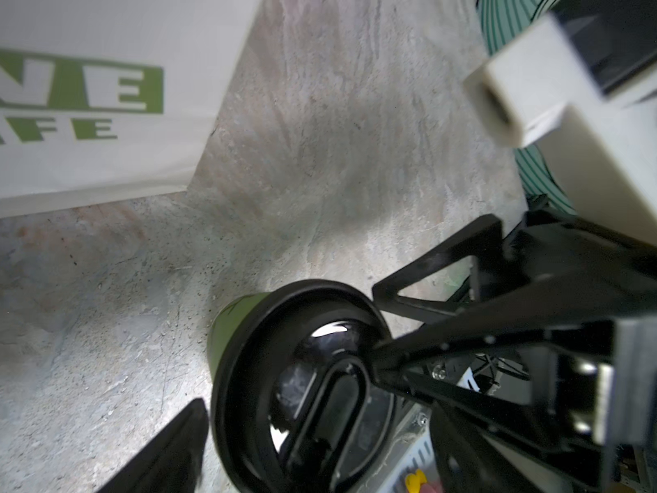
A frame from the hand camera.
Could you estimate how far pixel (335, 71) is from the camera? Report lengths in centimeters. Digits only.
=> 27.2
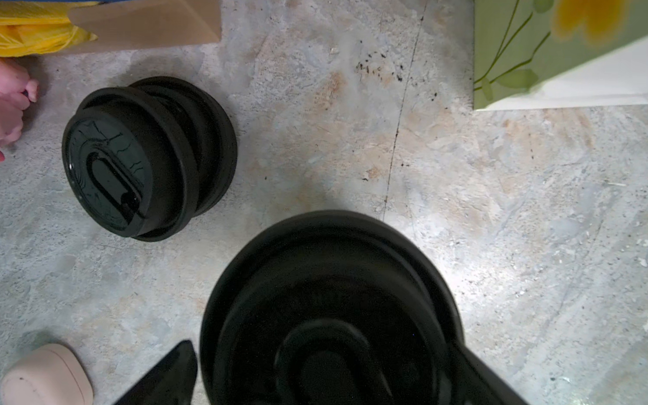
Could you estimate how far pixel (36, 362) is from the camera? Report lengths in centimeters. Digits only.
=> 20.3
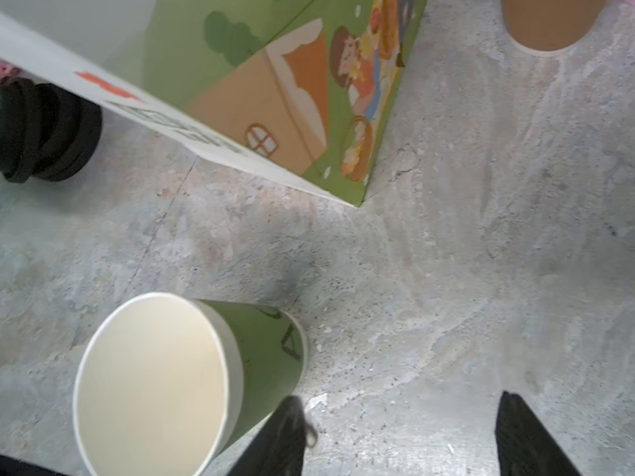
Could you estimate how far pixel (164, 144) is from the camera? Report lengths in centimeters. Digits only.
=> 37.9
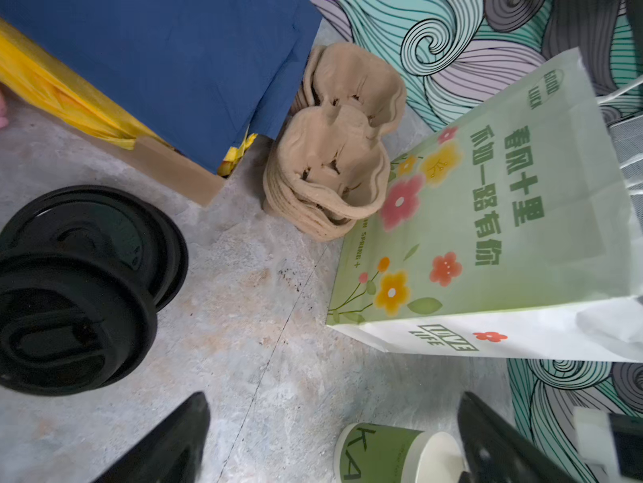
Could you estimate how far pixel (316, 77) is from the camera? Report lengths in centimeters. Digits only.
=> 29.1
